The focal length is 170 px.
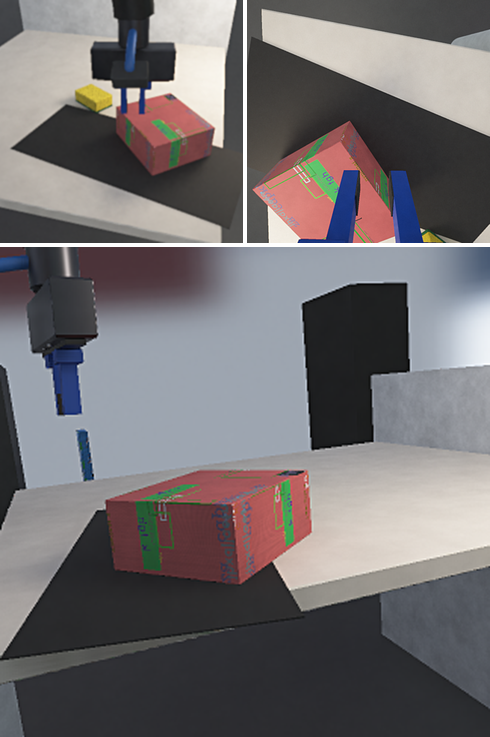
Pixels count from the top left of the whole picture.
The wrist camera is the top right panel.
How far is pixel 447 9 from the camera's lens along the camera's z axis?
772mm

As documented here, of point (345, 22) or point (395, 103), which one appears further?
point (345, 22)

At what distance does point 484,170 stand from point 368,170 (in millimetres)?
229

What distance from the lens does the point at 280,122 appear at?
317 mm

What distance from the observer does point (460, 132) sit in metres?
0.307

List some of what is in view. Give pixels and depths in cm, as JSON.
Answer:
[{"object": "box", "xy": [318, 184], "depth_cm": 25.7}]

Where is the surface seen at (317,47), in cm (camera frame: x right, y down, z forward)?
(-8.0, -11.6, 27.2)

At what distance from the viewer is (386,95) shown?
291 millimetres

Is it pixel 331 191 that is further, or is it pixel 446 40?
pixel 446 40

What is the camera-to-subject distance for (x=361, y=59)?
0.902 ft

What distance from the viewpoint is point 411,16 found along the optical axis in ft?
2.586

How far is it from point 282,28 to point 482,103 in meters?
0.339

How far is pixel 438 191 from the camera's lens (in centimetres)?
35.1

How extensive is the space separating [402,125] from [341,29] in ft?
0.598

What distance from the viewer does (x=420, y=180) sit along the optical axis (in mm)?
344

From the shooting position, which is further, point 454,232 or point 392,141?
point 454,232

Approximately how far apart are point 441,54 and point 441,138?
0.463ft

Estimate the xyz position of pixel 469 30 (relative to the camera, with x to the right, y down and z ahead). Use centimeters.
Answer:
(46.2, -41.5, 79.6)
